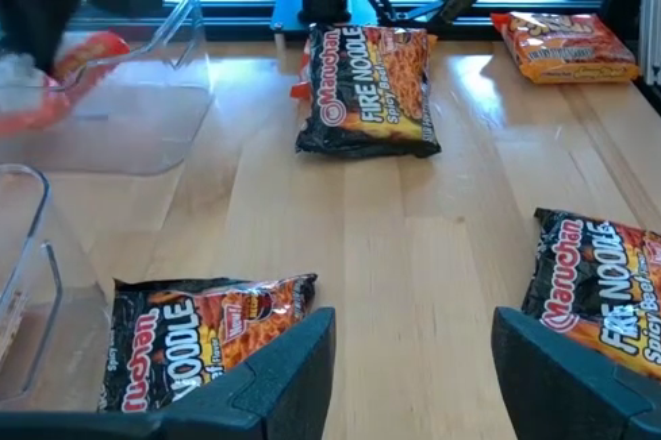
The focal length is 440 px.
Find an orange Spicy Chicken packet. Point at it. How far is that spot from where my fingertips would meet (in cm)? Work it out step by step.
Where the fingertips would meet: at (412, 324), depth ≈ 11.0 cm
Orange Spicy Chicken packet: at (567, 49), depth ≈ 46.3 cm
Forward = object depth − fingertip depth = 46.3 − 11.0 = 35.3 cm
Right of the fingertips ≈ 19.8 cm
Down from the fingertips ≈ -23.1 cm
Straight-line distance = √(forward² + right² + down²) = √(35.3² + 19.8² + (-23.1)²) = 46.6 cm
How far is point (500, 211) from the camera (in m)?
0.36
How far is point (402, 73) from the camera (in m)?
0.39
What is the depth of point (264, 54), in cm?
51.6
